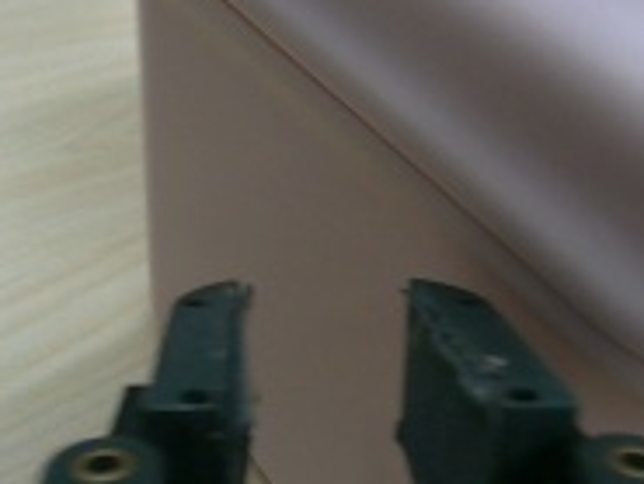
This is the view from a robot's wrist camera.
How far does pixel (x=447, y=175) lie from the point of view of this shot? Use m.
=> Roughly 0.089 m
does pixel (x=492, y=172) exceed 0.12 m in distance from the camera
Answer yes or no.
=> No
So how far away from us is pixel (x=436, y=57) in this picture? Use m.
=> Roughly 0.087 m
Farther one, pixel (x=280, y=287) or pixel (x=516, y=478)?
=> Pixel (x=280, y=287)
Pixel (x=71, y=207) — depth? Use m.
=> Roughly 0.271 m
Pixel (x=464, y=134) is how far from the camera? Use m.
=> Roughly 0.087 m
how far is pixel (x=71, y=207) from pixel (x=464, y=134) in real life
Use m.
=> Roughly 0.214 m
